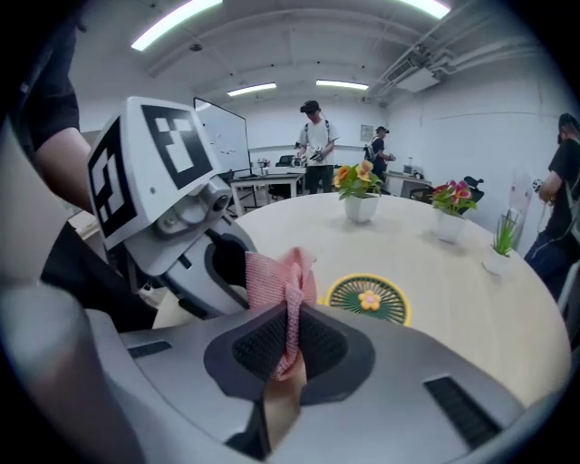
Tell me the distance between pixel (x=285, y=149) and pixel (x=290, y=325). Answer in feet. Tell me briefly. Close to 17.0 feet.
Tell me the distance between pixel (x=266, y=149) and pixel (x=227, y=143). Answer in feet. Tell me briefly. Close to 10.5 feet.
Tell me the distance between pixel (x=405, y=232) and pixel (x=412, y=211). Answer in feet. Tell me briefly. Close to 0.8 feet.
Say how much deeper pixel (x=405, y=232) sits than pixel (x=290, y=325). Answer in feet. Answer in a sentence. The gap is 0.6 feet.
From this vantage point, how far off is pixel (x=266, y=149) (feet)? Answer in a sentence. It's about 14.3 feet away.
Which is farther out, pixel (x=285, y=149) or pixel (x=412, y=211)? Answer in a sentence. That would be pixel (x=285, y=149).
